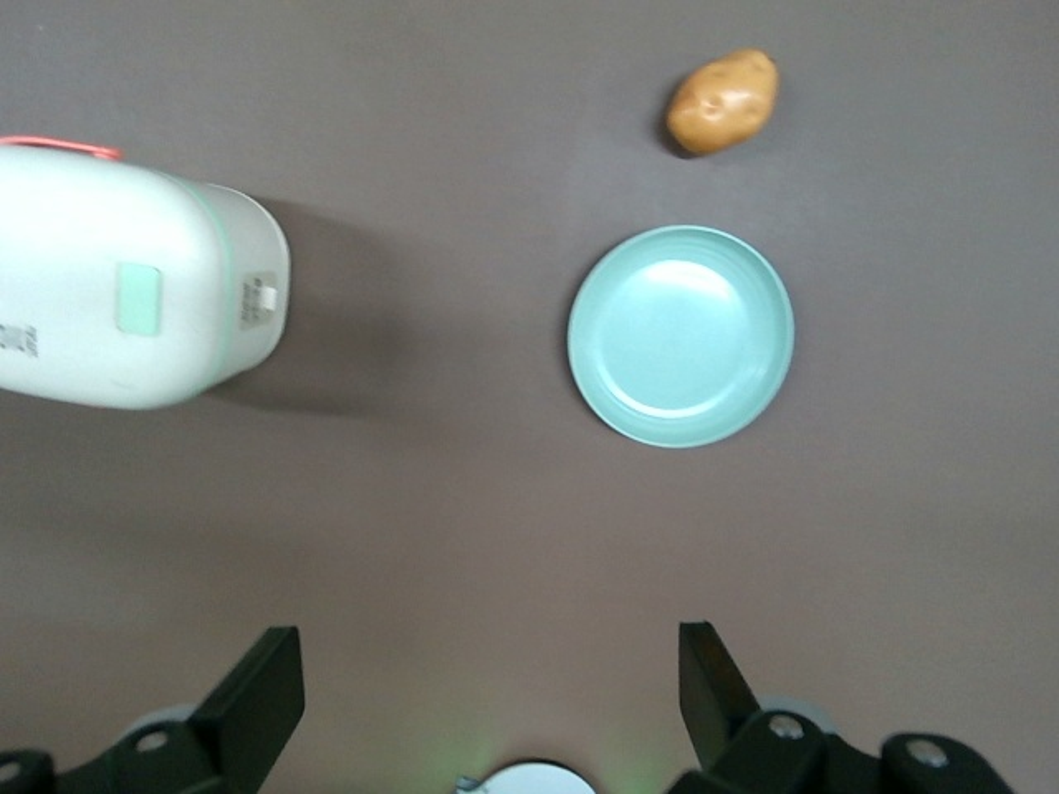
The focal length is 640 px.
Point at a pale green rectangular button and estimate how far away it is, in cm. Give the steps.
Position in the image: (138, 280)
Endpoints: (139, 265), (139, 334)
Size in pixels = 334 - 265 = 69 px
Real size: about 4.4 cm
Distance from the camera = focal length * real size / size in pixels = 640 * 4.4 / 69 = 40.8 cm
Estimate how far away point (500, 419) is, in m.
0.604
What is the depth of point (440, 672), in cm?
66.7
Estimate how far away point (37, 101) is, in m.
0.541
